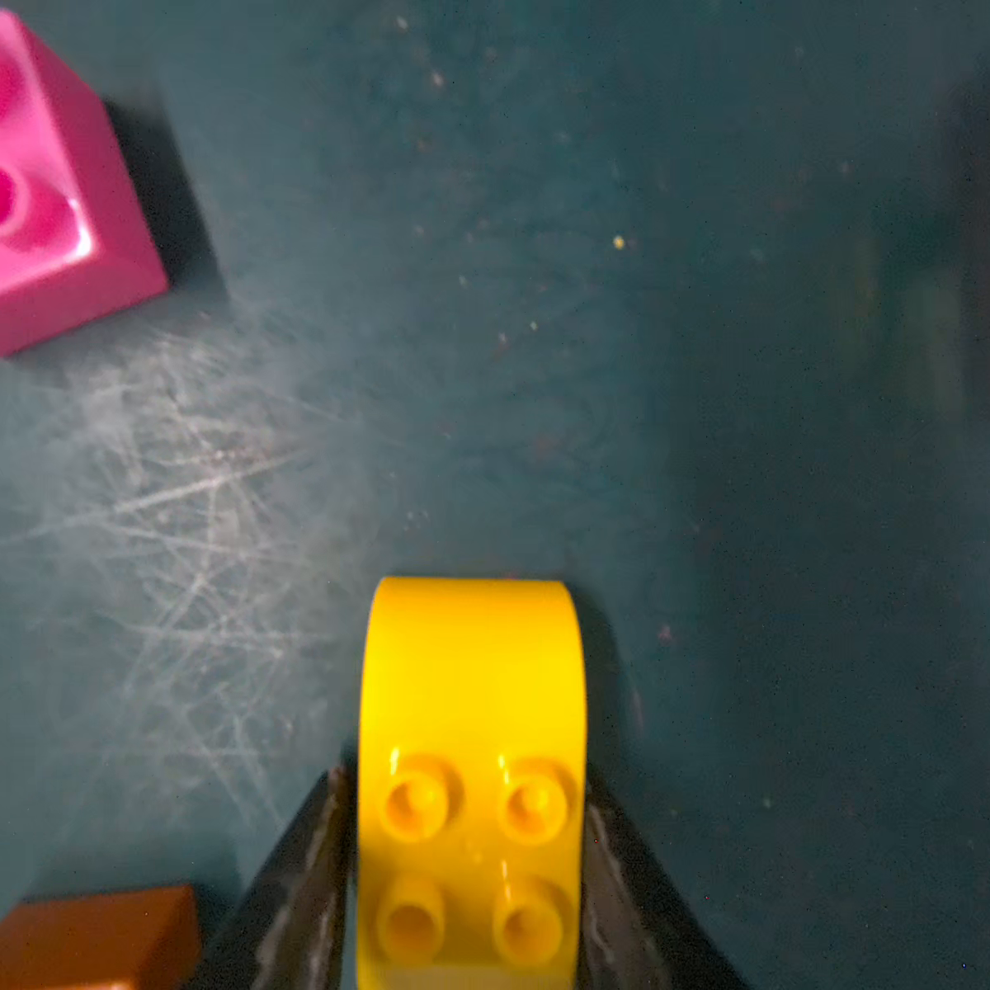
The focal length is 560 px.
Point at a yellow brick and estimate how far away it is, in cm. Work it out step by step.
Location: (473, 678)
Opposite edges: (359, 783), (582, 788)
Size in the image = sqrt((582 - 359)**2 + (788 - 783)**2) = 223 px
True size ~ 3.1 cm
Depth = focal length * true size / size in the image = 560 * 3.1 / 223 = 7.8 cm
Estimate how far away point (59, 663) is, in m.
0.096
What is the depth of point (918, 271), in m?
0.093
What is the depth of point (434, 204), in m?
0.092
